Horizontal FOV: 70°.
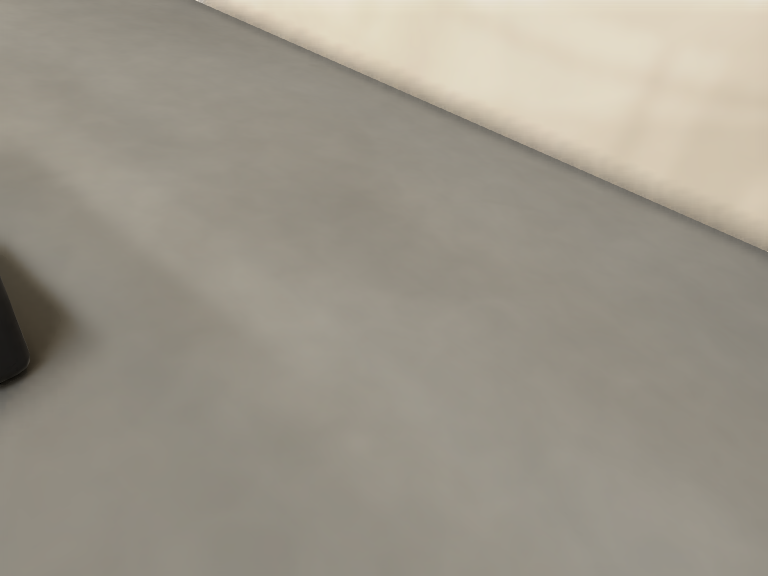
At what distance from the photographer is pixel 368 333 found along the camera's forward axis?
50.2 centimetres

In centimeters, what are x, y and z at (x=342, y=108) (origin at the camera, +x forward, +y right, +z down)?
(90.4, -6.9, -29.8)

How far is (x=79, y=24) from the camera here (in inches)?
40.71

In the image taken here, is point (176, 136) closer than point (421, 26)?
Yes

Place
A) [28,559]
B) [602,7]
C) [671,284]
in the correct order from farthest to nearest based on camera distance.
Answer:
[602,7] → [671,284] → [28,559]

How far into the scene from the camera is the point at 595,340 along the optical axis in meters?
0.541

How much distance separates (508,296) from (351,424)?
0.240 meters

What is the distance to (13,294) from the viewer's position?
475mm

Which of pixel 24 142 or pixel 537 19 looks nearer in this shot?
pixel 24 142

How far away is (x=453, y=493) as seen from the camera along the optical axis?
389 mm

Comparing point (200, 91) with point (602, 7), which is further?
point (200, 91)

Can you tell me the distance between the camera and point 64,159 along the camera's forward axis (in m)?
0.657

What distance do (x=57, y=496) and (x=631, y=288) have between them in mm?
576

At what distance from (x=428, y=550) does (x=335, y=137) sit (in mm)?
615

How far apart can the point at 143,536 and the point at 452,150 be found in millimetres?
671

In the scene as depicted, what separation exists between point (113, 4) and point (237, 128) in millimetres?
640

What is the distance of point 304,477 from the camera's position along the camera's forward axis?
38.2cm

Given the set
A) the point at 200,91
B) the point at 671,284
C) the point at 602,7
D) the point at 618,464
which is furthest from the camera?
the point at 200,91

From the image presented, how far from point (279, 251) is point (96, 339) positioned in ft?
0.648

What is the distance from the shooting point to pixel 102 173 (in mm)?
645

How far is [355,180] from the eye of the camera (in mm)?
722

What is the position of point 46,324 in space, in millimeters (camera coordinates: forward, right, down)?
(455, -282, 30)

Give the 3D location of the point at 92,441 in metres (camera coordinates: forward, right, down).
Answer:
(0.379, -0.203, 0.107)
